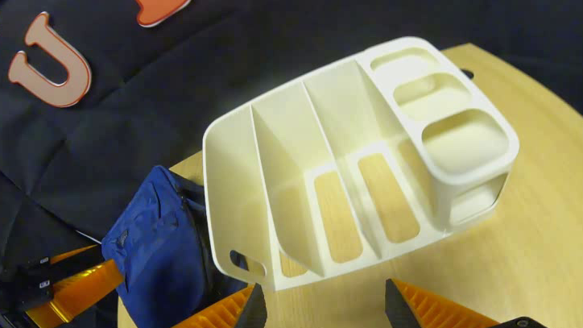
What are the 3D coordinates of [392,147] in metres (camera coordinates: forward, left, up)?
(0.390, -0.160, 0.032)

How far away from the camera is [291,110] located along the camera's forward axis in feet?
1.20

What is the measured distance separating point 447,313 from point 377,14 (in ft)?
1.86

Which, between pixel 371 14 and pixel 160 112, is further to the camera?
pixel 160 112

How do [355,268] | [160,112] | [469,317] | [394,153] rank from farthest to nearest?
[160,112]
[394,153]
[355,268]
[469,317]

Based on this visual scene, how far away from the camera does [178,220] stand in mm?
410

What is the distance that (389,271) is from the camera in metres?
0.29

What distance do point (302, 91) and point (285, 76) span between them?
0.24 m

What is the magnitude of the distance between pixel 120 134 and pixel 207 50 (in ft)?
1.14

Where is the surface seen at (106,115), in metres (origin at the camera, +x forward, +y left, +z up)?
(0.525, 0.469, 0.146)

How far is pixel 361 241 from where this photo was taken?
1.114 ft

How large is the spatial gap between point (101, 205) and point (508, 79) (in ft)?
3.98

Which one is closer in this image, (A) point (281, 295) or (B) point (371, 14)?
(A) point (281, 295)

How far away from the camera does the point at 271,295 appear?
35.3cm

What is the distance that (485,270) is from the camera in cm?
22.0

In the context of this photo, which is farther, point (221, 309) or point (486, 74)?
point (486, 74)

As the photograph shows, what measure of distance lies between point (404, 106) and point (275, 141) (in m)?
0.21

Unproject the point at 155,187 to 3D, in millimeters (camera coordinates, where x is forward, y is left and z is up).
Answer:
(505, 296, -52)

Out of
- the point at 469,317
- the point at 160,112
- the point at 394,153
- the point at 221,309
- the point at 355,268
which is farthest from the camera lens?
the point at 160,112

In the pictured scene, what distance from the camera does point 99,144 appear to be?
571mm

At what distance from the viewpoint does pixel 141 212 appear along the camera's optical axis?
47.2cm

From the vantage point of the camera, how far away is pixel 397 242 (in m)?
0.31

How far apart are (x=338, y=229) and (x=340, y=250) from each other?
38 millimetres
